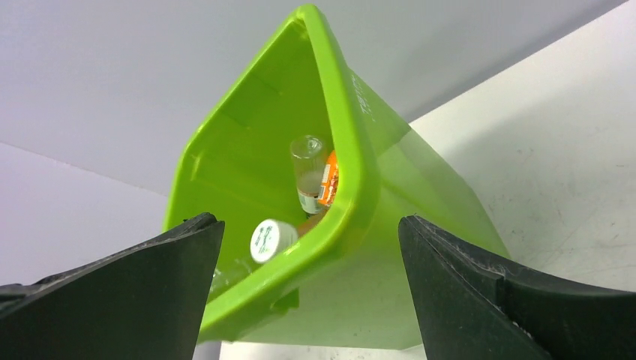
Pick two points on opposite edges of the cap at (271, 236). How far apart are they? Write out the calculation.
Actual size: about 3.3 cm
Opposite edges: (250, 251), (289, 224)
Apparent size = sqrt((289 - 250)^2 + (251 - 224)^2) = 47 px
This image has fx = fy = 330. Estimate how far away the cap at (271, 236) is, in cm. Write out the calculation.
Distance from the camera = focal length * actual size / apparent size = 330 * 3.3 / 47 = 23.2 cm
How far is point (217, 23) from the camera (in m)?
0.522
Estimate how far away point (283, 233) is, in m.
0.217
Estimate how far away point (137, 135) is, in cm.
75.2
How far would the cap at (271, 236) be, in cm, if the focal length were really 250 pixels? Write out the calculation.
Distance from the camera = focal length * actual size / apparent size = 250 * 3.3 / 47 = 17.6 cm
